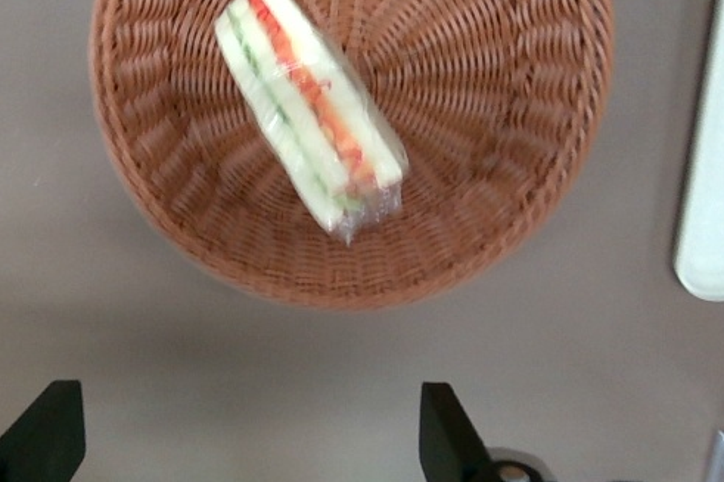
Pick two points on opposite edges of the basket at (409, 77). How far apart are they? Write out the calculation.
True span ≈ 28.7 cm
Endpoints: (93, 77), (609, 77)
Apparent span = 609 − 93 = 516 px
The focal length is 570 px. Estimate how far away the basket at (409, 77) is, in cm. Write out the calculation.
Depth = focal length × true span ÷ apparent span = 570 × 28.7 ÷ 516 = 31.7 cm
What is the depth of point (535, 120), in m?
0.348
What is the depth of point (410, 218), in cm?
39.6
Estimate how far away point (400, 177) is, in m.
0.269
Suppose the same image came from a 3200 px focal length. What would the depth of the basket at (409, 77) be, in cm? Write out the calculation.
Depth = focal length × true span ÷ apparent span = 3200 × 28.7 ÷ 516 = 178.0 cm
